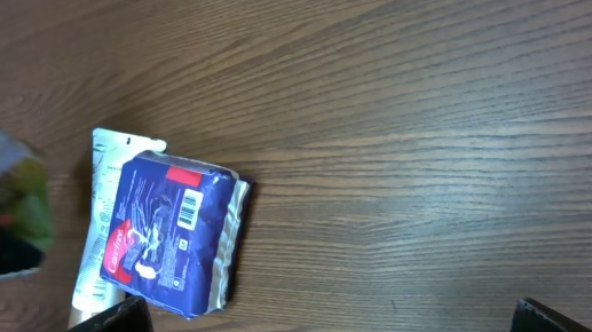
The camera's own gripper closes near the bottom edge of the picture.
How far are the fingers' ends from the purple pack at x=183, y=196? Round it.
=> 26 cm.
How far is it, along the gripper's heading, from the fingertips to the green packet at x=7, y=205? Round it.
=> 20 cm.
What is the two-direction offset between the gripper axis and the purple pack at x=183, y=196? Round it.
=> 13 cm to the left, then 7 cm down.
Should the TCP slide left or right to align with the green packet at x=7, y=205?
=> Left.
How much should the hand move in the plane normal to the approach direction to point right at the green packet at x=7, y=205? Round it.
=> 28 cm to the left, then 8 cm down.
